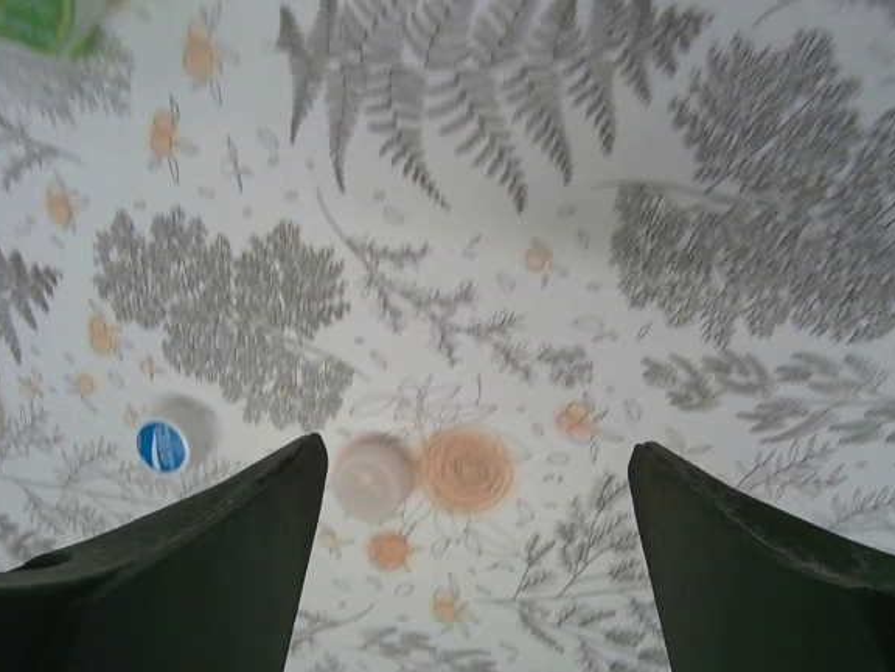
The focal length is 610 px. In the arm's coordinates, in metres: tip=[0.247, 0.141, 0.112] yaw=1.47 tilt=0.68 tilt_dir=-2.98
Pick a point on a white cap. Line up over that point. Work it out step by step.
White cap: pixel (372, 475)
Going straight down, the gripper lands at: (530, 367)
Error right in the picture: about -0.066 m
Error up in the picture: about -0.048 m
Picture right, in the arm's axes = (cos(yaw), sin(yaw)) = (cos(1.47), sin(1.47)) = (0.101, 0.995)
Picture up, in the arm's axes = (-sin(yaw), cos(yaw)) = (-0.995, 0.101)
Move = error right * picture right + error up * picture up = -0.066 * (0.101, 0.995) + (-0.048) * (-0.995, 0.101) = (0.041, -0.071) m
Goal = tip + move = (0.247, 0.141) + (0.041, -0.071) = (0.288, 0.070) m
Distance to move = sqrt(0.041^2 + (-0.071)^2) = 0.082 m
Lined up to begin with (within 0.02 m)? 0.082 >= 0.02, so no
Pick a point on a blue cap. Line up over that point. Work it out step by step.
Blue cap: pixel (162, 445)
Going straight down, the gripper lands at: (530, 367)
Error right in the picture: about -0.161 m
Error up in the picture: about -0.039 m
Picture right, in the arm's axes = (cos(yaw), sin(yaw)) = (cos(1.47), sin(1.47)) = (0.101, 0.995)
Picture up, in the arm's axes = (-sin(yaw), cos(yaw)) = (-0.995, 0.101)
Move = error right * picture right + error up * picture up = -0.161 * (0.101, 0.995) + (-0.039) * (-0.995, 0.101) = (0.023, -0.164) m
Goal = tip + move = (0.247, 0.141) + (0.023, -0.164) = (0.270, -0.023) m
Distance to move = sqrt(0.023^2 + (-0.164)^2) = 0.166 m
Lined up to begin with (within 0.02 m)? 0.166 >= 0.02, so no
